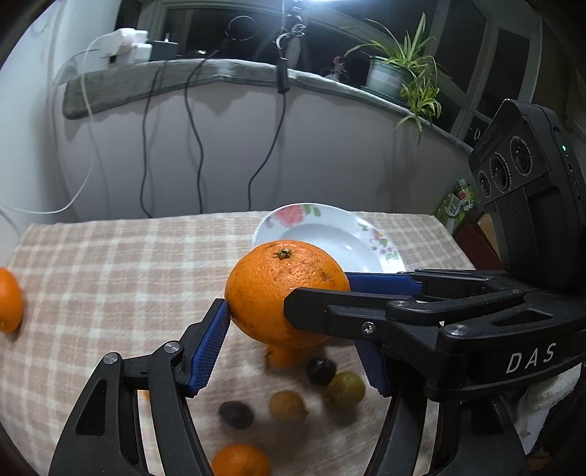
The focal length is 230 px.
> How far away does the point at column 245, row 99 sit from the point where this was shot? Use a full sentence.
The camera is separated from the point at column 245, row 99 by 33.3 cm.
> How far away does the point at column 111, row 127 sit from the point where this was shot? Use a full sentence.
The camera is separated from the point at column 111, row 127 by 27.0 cm.
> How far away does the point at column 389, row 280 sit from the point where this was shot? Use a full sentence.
The camera is separated from the point at column 389, row 280 by 12.8 cm.
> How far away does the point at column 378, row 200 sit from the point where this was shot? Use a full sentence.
The camera is separated from the point at column 378, row 200 by 62.8 cm.
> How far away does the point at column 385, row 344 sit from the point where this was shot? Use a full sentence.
The camera is separated from the point at column 385, row 344 by 6.2 cm.
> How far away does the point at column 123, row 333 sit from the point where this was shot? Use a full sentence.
The camera is separated from the point at column 123, row 333 by 14.6 cm.
